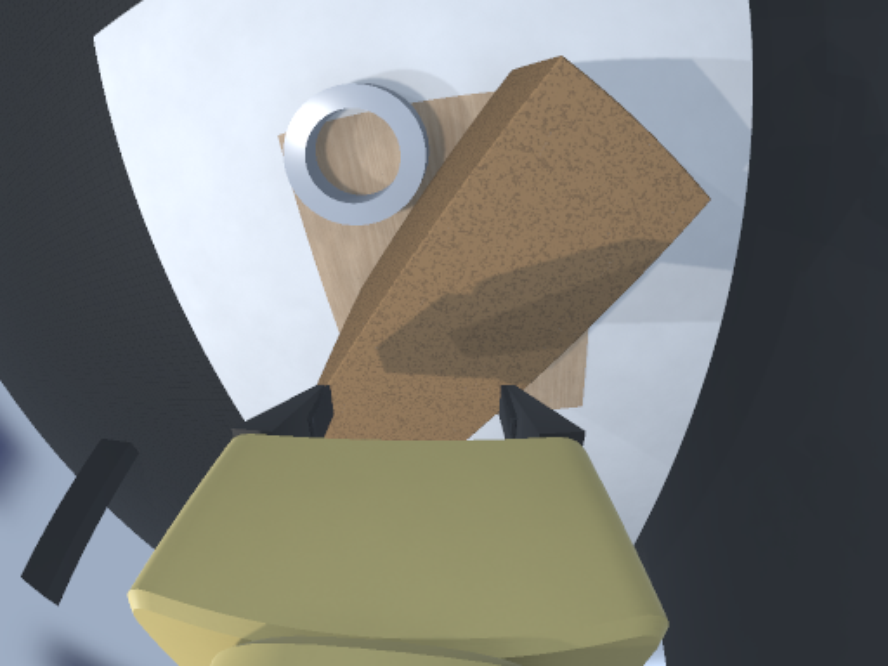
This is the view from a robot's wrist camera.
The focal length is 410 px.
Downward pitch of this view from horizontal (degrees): 54
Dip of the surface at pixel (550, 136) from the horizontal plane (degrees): 0
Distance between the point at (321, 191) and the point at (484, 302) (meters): 0.202
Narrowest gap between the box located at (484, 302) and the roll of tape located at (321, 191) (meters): 0.006
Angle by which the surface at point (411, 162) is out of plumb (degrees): 90
